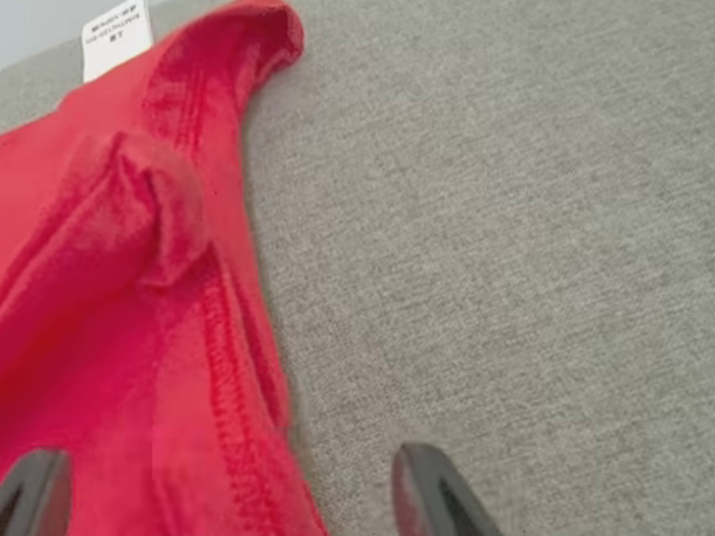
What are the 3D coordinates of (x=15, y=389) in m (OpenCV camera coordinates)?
(-0.071, 0.025, 0.162)

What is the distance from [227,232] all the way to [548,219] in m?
0.073

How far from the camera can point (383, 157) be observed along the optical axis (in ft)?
0.734

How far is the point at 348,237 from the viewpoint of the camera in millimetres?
204

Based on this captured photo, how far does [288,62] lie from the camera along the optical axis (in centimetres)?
27.0

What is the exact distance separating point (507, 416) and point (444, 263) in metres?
0.044

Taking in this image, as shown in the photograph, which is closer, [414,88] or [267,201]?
[267,201]

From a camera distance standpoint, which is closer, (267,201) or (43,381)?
(43,381)

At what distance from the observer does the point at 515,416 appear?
0.524 ft

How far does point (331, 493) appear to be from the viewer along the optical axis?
0.506ft

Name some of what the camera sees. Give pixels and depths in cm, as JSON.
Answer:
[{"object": "stitched hem", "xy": [259, 521], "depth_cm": 13.6}]

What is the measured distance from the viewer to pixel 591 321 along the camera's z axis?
0.173 meters

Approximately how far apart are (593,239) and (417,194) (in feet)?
0.144

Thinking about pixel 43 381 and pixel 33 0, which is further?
pixel 33 0

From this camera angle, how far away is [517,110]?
22.7cm

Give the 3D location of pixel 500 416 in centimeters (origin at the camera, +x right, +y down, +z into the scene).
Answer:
(2.7, 2.9, 16.0)

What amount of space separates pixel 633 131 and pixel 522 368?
0.077m

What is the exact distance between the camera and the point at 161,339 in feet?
0.542
